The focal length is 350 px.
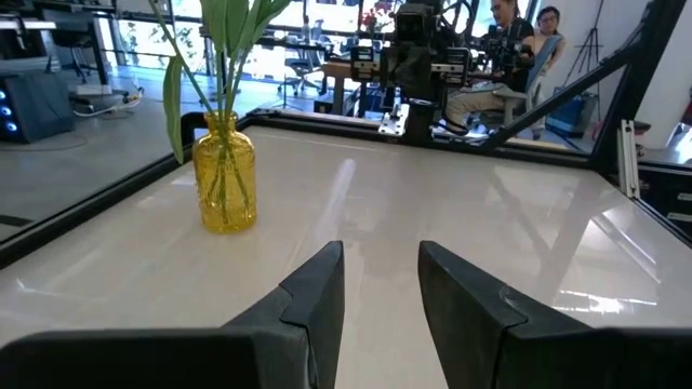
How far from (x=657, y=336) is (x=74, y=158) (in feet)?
10.538

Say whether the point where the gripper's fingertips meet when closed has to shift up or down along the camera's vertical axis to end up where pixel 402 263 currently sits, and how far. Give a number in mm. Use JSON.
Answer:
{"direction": "down", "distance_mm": 52}

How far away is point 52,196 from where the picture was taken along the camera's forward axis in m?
2.029

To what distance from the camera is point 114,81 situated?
3.920m

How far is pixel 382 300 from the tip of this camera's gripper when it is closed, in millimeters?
233

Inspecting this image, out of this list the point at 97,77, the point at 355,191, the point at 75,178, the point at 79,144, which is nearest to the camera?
the point at 355,191

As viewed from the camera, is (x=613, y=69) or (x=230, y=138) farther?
(x=613, y=69)

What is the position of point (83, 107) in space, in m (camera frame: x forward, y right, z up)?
(3.389, -2.599, 0.886)

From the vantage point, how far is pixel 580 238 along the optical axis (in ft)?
1.510

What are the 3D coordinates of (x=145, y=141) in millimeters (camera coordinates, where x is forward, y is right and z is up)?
(2939, -1724, 482)

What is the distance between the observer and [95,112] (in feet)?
11.057

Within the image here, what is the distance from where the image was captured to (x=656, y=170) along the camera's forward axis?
0.689m

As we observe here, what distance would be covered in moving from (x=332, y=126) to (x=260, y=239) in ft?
1.409

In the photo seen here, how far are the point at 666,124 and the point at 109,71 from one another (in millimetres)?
6177

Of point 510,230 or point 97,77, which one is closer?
point 510,230

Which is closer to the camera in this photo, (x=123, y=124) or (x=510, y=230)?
(x=510, y=230)

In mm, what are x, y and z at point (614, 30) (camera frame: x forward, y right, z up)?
(3661, 2806, 1770)

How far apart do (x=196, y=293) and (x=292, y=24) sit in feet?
12.728

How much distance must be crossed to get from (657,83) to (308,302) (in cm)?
489.7

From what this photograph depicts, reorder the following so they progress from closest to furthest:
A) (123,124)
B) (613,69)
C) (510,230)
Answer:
(510,230), (613,69), (123,124)

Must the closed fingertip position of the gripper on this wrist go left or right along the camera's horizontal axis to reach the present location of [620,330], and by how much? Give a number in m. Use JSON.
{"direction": "right", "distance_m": 0.019}

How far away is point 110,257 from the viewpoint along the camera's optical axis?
346 millimetres

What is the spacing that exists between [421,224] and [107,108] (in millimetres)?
4046

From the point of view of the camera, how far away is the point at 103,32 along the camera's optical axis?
374.9 centimetres

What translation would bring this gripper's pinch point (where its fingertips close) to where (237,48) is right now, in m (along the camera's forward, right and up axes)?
(0.209, -0.113, 0.156)

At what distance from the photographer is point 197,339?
0.035 metres

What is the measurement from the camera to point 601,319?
33.0 cm
